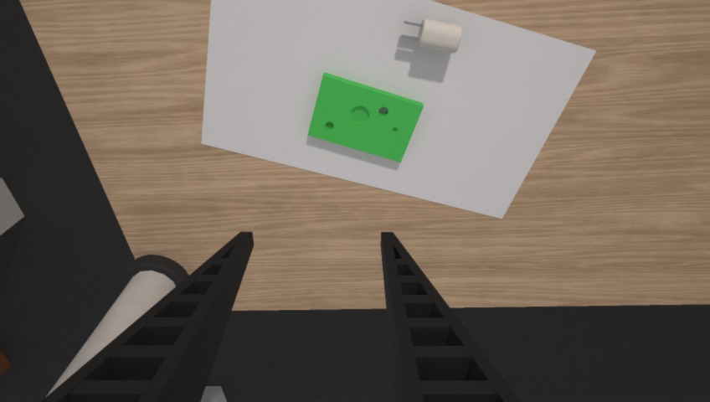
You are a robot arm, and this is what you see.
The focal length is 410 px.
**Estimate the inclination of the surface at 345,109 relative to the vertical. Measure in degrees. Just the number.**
90

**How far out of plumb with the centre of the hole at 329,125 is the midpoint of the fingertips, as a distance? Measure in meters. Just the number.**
0.11

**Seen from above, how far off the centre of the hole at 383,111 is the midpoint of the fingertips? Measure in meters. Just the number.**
0.09

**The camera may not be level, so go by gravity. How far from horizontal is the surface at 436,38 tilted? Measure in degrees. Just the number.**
2

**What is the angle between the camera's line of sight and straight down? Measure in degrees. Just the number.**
32

